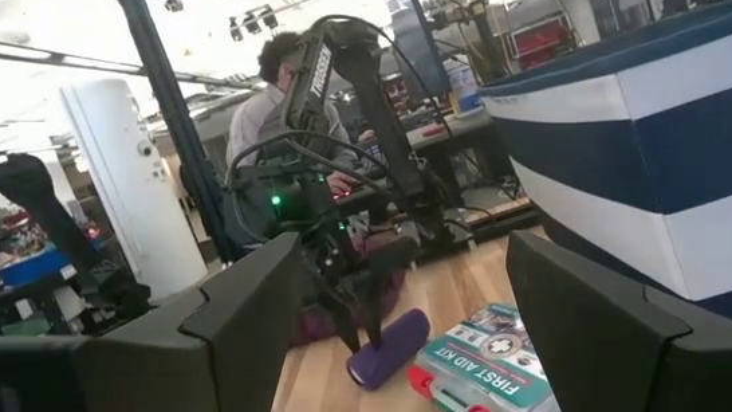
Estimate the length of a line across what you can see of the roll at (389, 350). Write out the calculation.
Physical size ≈ 11.2 cm
Edges: (354, 380), (428, 319)
Size in the image = √((428 - 354)² + (380 - 319)²) = 96 px
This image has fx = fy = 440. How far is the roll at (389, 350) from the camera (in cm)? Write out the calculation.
Depth = focal length × physical size / size in the image = 440 × 11.2 / 96 = 51.3 cm
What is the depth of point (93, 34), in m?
3.687
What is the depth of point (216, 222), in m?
0.795
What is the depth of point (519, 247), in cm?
10.0
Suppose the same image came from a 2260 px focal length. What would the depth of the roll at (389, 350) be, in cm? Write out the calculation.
Depth = focal length × physical size / size in the image = 2260 × 11.2 / 96 = 263.7 cm
